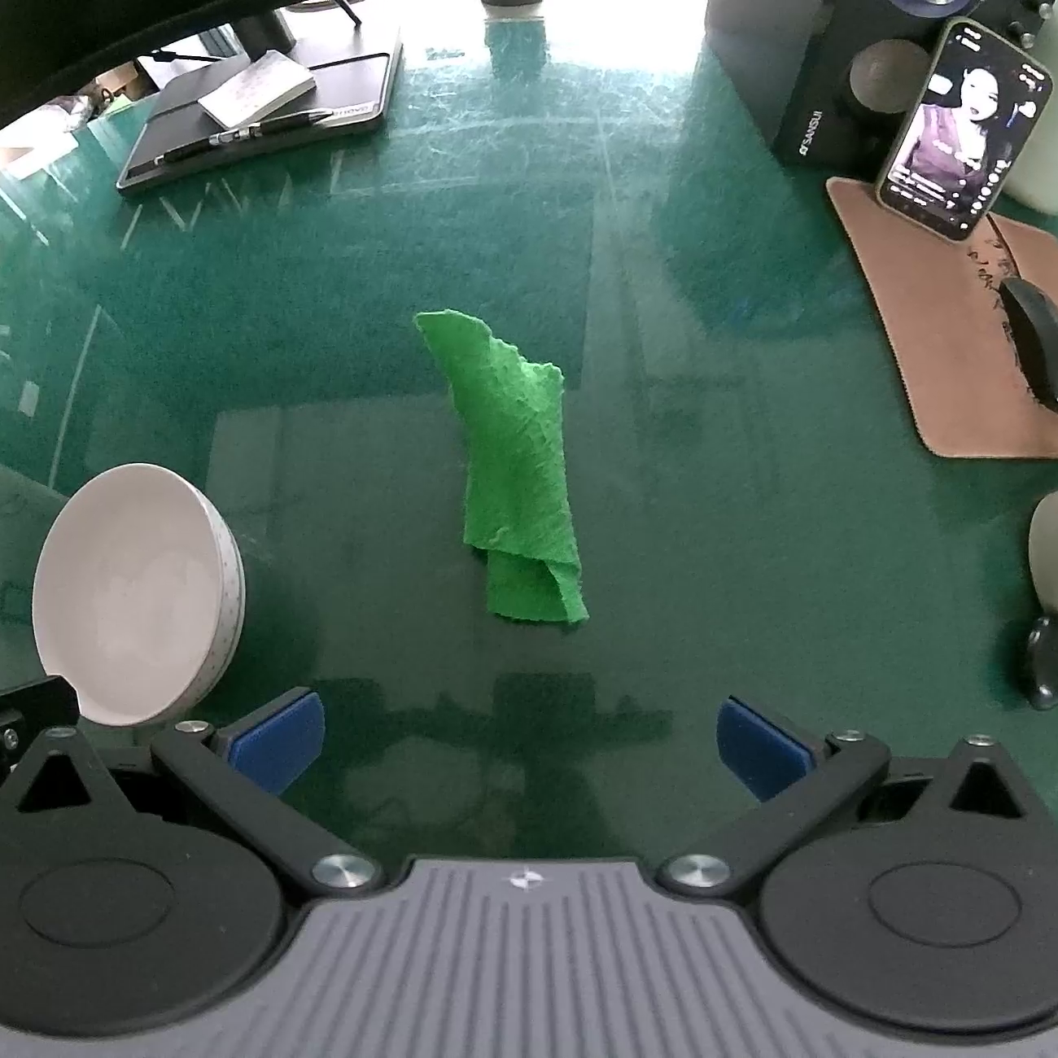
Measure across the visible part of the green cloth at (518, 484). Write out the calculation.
Physical size ≈ 12.5 cm
Edge pixels: (482, 321), (549, 622)
Size in pixels = √((549 − 482)² + (622 − 321)²) = 308 px
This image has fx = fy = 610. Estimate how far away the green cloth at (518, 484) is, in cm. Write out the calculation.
Distance = focal length × physical size ÷ size in pixels = 610 × 12.5 ÷ 308 = 24.8 cm
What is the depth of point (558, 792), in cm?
23.6
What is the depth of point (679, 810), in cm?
23.2
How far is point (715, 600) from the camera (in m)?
0.252
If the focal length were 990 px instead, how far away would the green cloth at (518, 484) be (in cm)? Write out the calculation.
Distance = focal length × physical size ÷ size in pixels = 990 × 12.5 ÷ 308 = 40.2 cm
